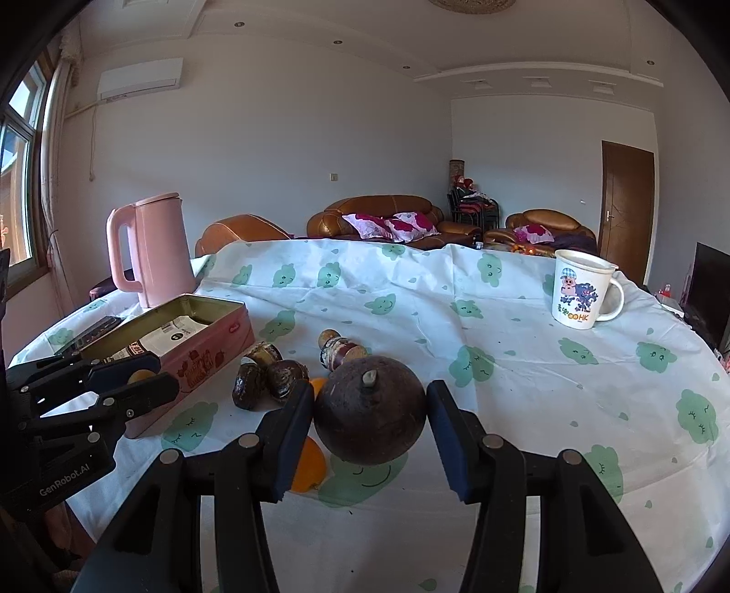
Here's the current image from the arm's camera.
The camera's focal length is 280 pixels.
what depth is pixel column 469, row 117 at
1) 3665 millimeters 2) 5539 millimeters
1) 3665 millimeters

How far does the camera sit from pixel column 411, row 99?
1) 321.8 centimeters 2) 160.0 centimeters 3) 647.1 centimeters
1) 321.8 centimeters

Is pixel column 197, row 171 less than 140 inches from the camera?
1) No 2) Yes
2) Yes

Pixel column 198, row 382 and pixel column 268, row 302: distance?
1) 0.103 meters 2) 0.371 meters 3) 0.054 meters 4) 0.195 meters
4) 0.195 meters

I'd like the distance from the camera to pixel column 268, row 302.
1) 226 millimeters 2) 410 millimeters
2) 410 millimeters

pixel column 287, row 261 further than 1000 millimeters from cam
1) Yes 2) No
2) No

